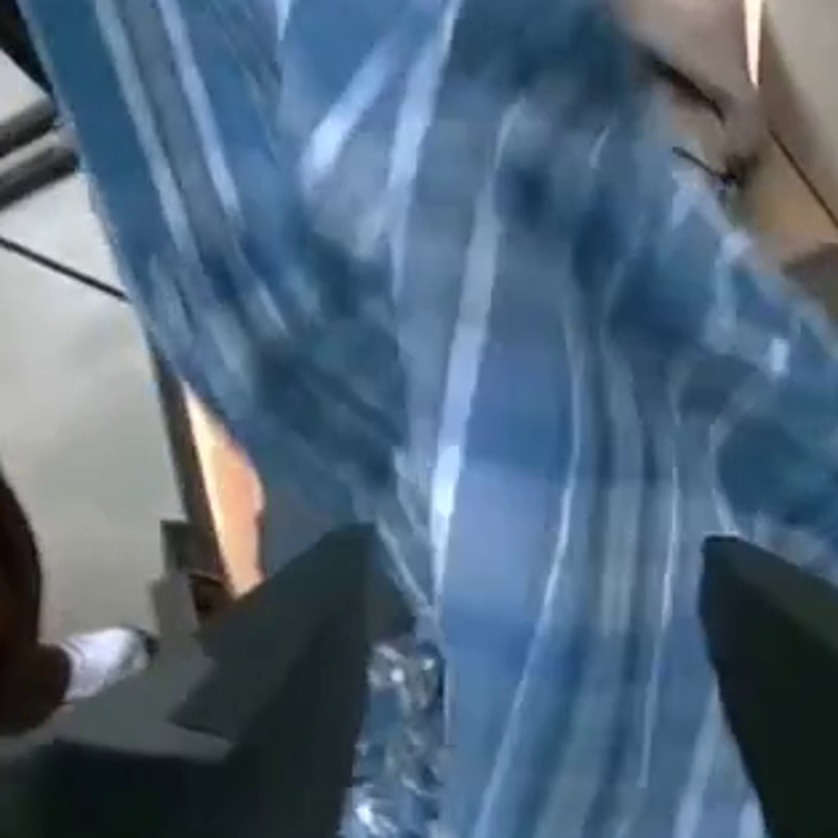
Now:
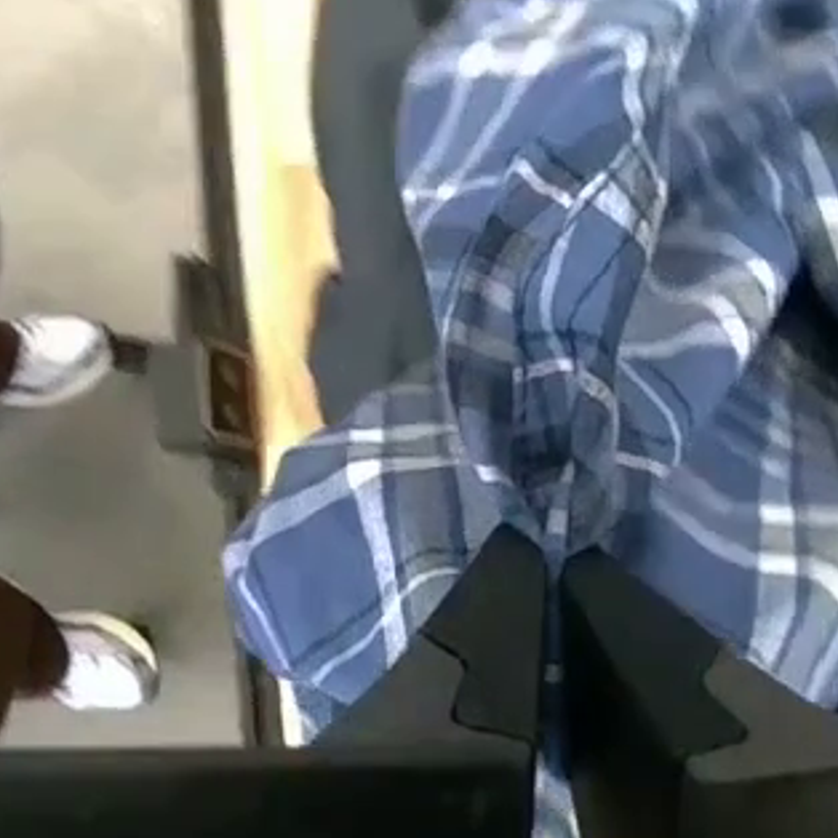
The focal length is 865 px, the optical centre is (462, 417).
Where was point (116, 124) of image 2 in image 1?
[129, 461]
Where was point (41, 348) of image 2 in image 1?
[87, 658]
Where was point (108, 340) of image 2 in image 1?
[144, 643]
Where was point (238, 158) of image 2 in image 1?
[200, 449]
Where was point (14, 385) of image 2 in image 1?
[67, 700]
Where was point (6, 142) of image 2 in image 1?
[40, 499]
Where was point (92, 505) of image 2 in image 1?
hidden
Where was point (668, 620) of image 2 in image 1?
on the gripper
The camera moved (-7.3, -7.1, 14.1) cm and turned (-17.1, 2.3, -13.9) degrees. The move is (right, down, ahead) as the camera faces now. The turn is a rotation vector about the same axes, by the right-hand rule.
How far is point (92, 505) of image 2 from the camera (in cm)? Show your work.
Match in image 1: hidden, so can't triangulate
Depth by eye ≈ 115.3 cm
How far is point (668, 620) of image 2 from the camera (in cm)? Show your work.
Match in image 1: it moves with the camera, so can't triangulate
Depth by eye ≈ 7.8 cm
